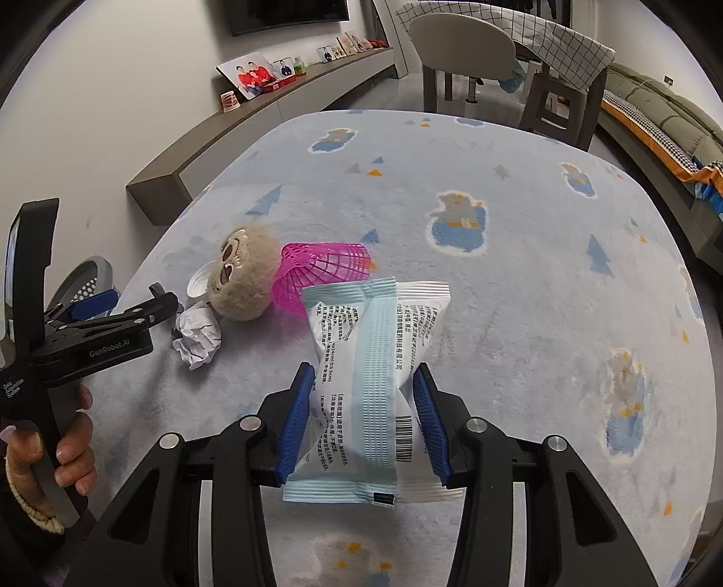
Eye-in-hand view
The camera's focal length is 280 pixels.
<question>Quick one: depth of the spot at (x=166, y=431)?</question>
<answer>155 millimetres.</answer>
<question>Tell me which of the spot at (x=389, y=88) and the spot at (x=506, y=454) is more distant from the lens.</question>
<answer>The spot at (x=389, y=88).</answer>
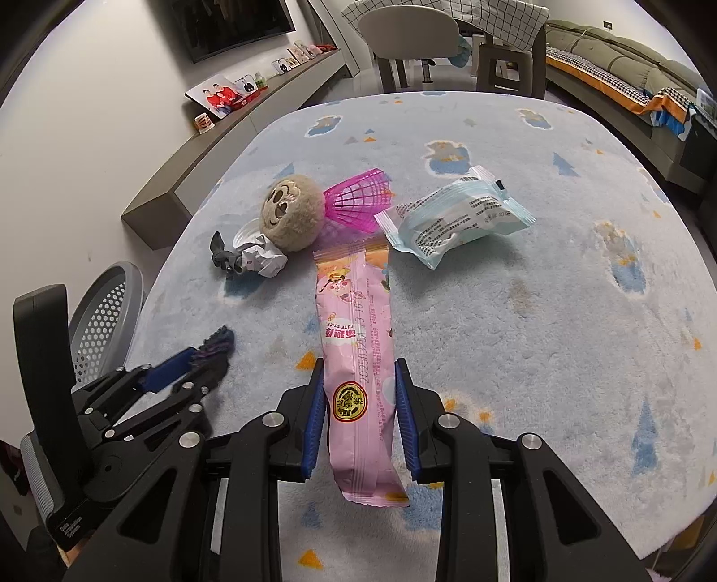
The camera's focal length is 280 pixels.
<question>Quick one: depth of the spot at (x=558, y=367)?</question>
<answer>138 millimetres.</answer>
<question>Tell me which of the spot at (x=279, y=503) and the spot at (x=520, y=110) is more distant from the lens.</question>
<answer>The spot at (x=520, y=110).</answer>
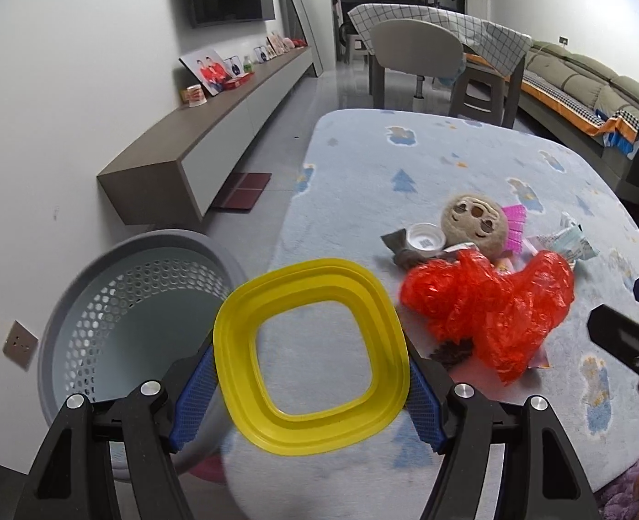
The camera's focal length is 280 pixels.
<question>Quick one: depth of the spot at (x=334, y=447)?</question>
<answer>88 millimetres.</answer>
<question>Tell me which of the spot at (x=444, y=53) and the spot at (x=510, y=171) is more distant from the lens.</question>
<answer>The spot at (x=444, y=53).</answer>
